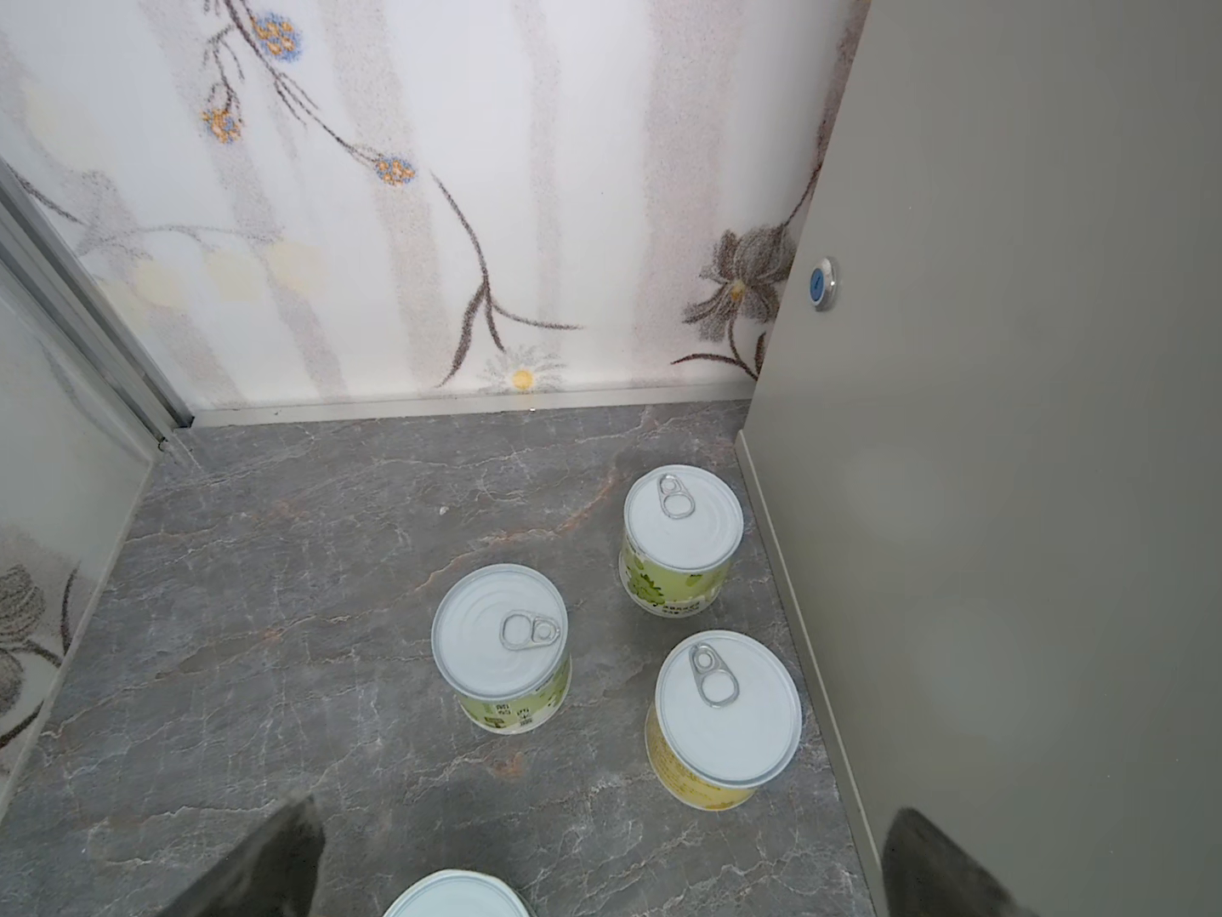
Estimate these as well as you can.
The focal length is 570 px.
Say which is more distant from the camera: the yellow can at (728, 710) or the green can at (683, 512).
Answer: the green can
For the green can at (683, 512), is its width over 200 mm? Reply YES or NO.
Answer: NO
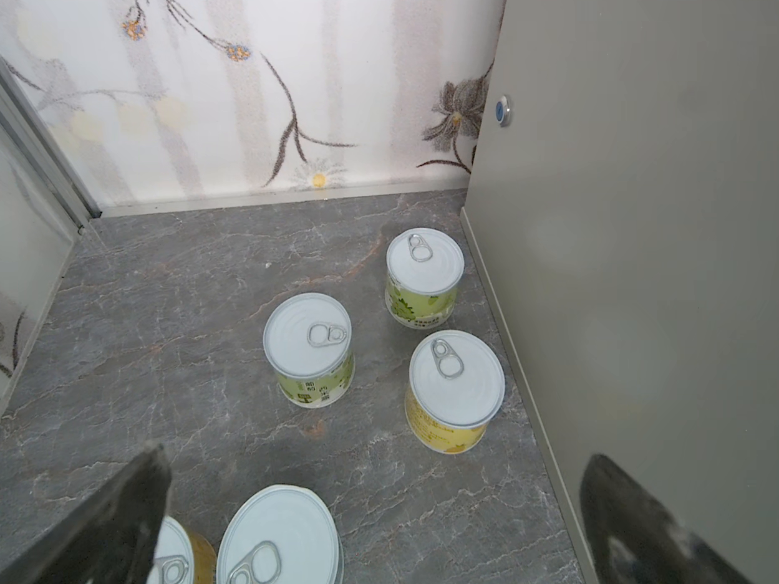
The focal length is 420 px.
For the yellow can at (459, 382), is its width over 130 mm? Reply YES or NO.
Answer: NO
